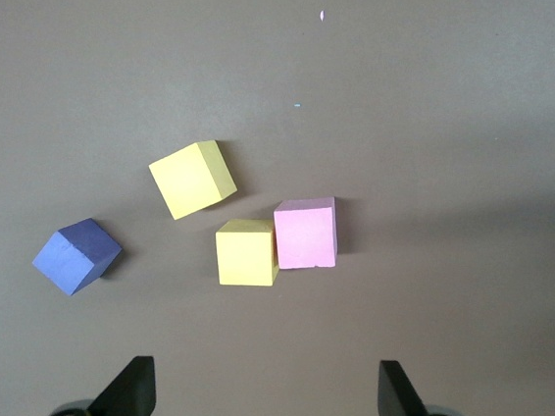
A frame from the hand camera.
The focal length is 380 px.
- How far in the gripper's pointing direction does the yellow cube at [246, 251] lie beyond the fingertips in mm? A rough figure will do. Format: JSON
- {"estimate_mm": 243}
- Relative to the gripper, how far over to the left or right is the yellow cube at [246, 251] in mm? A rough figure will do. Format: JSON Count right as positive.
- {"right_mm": -38}
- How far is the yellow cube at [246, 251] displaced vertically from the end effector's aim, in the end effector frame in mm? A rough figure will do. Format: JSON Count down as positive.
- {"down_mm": -24}
